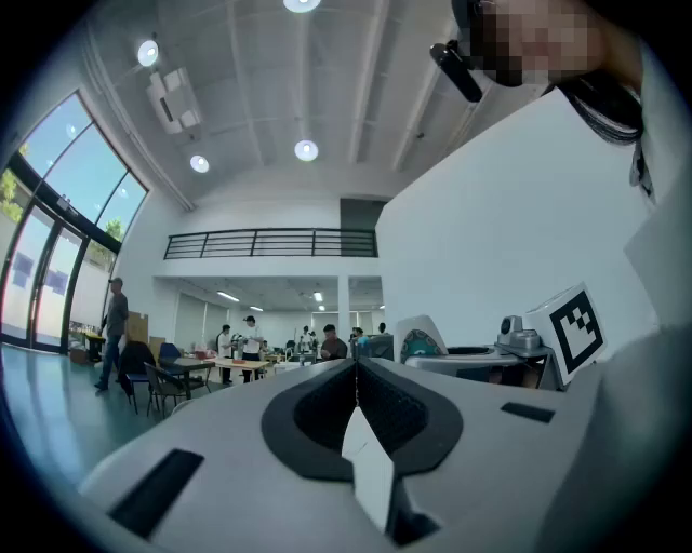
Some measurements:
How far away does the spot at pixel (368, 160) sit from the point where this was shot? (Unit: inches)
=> 194.3 in
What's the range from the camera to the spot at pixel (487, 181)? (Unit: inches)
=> 42.8 in
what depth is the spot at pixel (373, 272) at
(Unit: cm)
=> 380.4 cm
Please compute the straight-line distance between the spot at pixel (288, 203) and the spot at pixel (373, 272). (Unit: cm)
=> 317.0 cm
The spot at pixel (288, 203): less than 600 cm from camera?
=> yes
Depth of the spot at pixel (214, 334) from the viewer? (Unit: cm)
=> 550.0 cm
